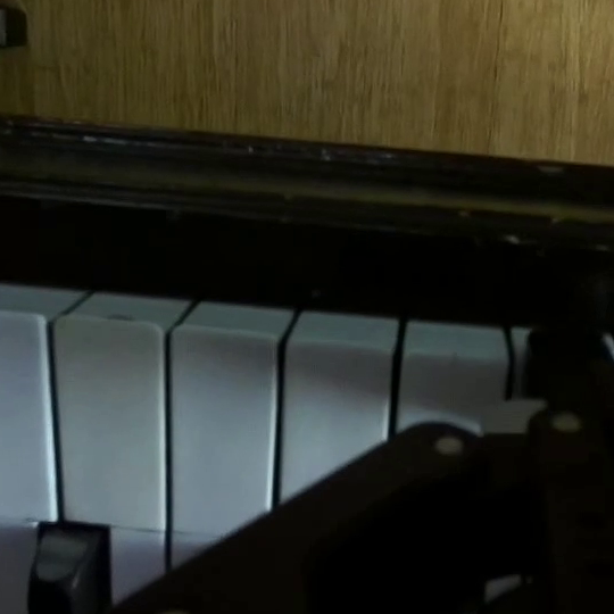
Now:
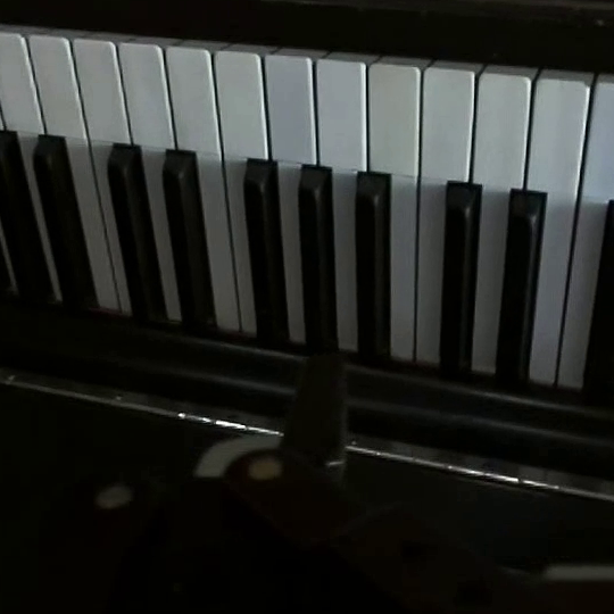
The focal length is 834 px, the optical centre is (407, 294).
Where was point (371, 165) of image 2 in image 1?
[67, 509]
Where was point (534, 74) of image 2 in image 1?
[396, 330]
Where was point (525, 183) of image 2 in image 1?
hidden
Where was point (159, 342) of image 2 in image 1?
out of view
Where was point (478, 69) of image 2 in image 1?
[283, 322]
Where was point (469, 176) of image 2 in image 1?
hidden
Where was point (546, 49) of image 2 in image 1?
[414, 284]
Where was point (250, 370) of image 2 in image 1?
out of view
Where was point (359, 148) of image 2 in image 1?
[41, 477]
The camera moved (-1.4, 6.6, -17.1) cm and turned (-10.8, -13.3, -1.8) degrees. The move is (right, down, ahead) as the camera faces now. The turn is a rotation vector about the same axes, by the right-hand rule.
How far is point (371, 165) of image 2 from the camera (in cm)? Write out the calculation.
In image 1: (67, 509)
Lens distortion: small
With the camera's turn undone = (67, 509) rotated by (10.8, 13.3, 1.8) degrees = (280, 332)
Disparity in y = 332 - 165 = 167 px
Pixels from centre = 332 - 294 = 38 px
Depth = (focal length × move down - pixels from centre × move ahead) / disparity = (834 × 6.6 - 38 × (-17.1)) / 167 = (5504.4 - (-649.8)) / 167 = 6154.2 / 167 = 36.9 cm
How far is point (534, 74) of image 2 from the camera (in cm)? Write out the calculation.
In image 1: (396, 330)
Lens distortion: small
With the camera's turn undone = (396, 330) rotated by (10.8, 13.3, 1.8) degrees = (595, 173)
Disparity in y = 173 - 74 = 99 px
Pixels from centre = 173 - 294 = -121 px
Depth = (focal length × move down - pixels from centre × move ahead) / disparity = (834 × 6.6 - (-121) × (-17.1)) / 99 = (5504.4 - 2069.1) / 99 = 3435.3 / 99 = 34.7 cm
